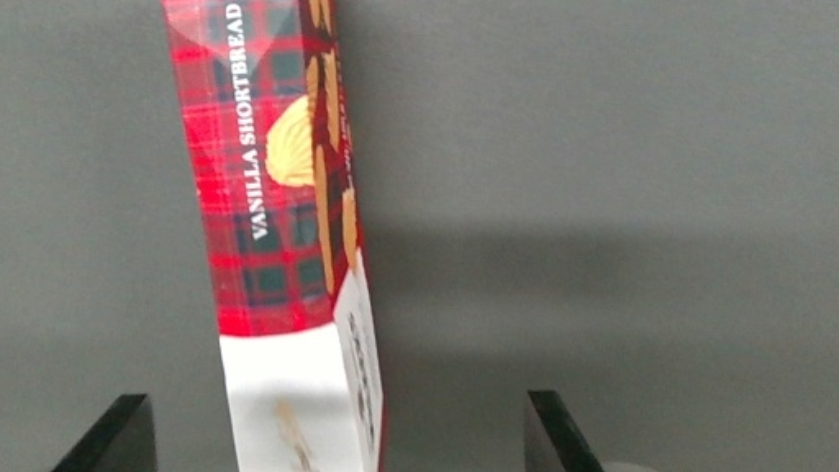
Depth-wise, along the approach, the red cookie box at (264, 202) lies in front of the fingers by 35 mm.
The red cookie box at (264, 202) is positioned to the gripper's left.
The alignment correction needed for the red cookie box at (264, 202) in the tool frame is 23 mm to the left and 44 mm up.
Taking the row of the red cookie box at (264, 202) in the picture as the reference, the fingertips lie below it.
